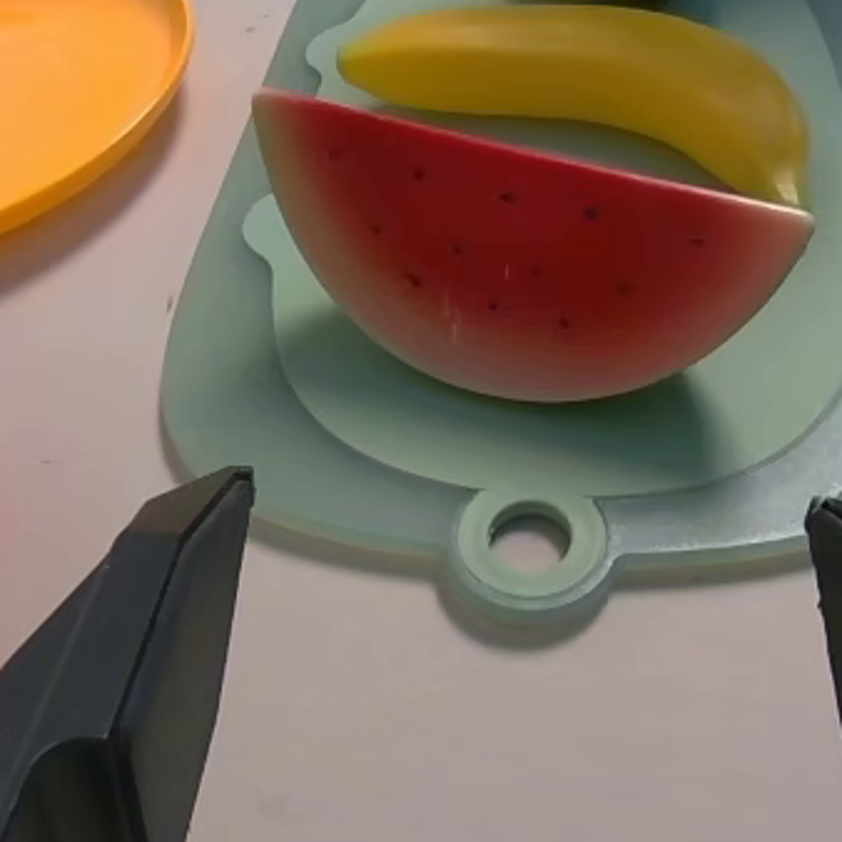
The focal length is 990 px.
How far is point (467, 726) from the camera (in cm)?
20.4
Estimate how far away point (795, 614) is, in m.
0.213
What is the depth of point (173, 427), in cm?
25.7
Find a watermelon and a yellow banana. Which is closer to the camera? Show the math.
Watermelon: at (524, 275), depth ≈ 22.0 cm
Yellow banana: at (666, 78), depth ≈ 30.5 cm
Comparison: 22.0 < 30.5
Closer: watermelon
